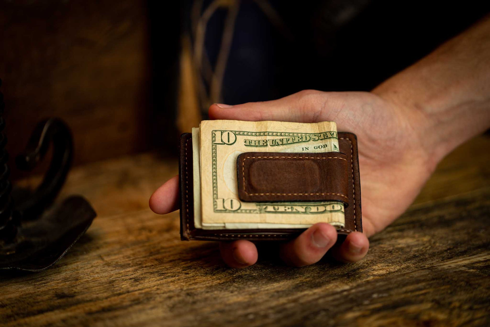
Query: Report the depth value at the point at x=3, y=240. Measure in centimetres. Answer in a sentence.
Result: The camera is separated from the point at x=3, y=240 by 31.7 cm.
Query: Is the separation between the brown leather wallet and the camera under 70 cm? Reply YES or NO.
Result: YES
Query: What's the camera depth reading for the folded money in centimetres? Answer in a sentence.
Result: Measured from the camera, the folded money is 29.1 cm away.
